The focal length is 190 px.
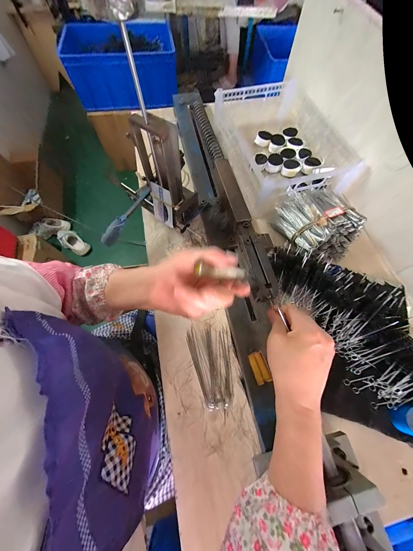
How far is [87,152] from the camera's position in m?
1.300

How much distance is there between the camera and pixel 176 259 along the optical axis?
0.233m

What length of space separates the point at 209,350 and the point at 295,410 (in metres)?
0.233

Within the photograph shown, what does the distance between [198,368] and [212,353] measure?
0.040 metres

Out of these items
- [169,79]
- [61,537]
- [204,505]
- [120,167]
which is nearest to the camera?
[61,537]

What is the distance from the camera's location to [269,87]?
0.577 meters

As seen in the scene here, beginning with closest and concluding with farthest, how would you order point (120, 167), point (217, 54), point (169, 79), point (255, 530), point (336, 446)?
point (255, 530) < point (336, 446) < point (169, 79) < point (120, 167) < point (217, 54)

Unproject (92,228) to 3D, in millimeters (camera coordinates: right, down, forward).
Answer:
(-768, -313, 1280)

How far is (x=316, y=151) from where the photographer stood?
0.581 metres

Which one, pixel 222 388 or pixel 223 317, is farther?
pixel 223 317

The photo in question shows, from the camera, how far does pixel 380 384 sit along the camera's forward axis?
13.92 inches

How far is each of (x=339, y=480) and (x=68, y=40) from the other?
69.82 inches

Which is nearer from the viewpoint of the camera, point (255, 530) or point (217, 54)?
point (255, 530)

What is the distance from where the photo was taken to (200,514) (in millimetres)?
307

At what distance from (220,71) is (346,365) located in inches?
96.60

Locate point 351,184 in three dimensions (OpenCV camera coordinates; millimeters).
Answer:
(404, -253, 531)

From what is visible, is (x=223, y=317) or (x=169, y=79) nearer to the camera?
(x=223, y=317)

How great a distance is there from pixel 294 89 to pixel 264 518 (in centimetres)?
93.4

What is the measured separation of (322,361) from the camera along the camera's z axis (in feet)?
0.686

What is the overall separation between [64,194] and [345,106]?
1568 millimetres

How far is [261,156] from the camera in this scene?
1.919 ft

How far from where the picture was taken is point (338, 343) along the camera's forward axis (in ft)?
1.319

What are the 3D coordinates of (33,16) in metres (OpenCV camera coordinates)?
(-1.372, -2.053, 1.513)
